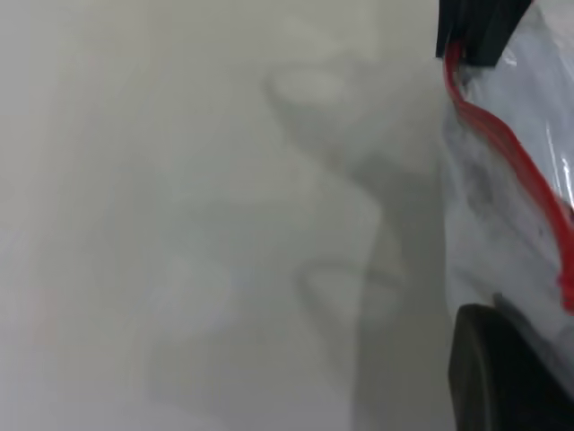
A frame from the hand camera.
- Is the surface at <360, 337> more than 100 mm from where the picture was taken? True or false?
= true
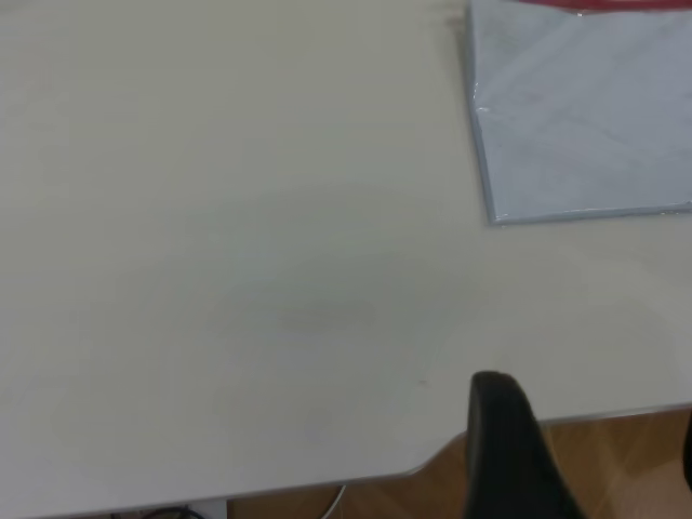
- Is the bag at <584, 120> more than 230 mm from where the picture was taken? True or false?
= true
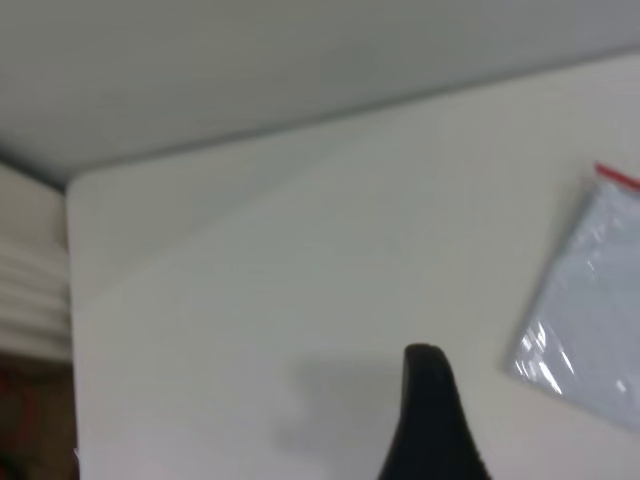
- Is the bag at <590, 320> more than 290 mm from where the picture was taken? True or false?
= true
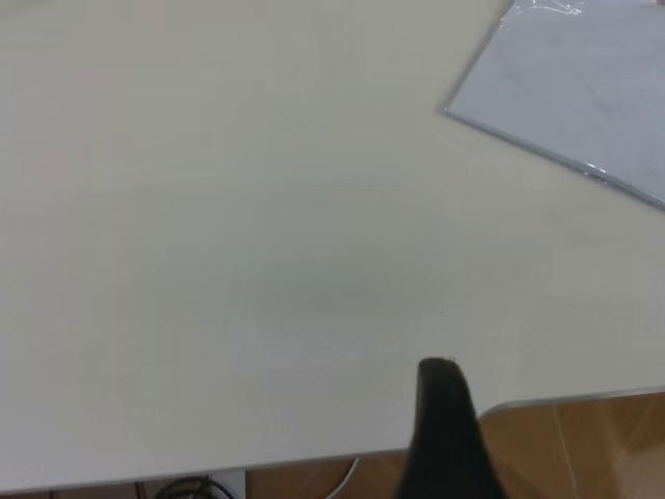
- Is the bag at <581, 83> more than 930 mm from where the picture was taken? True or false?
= false
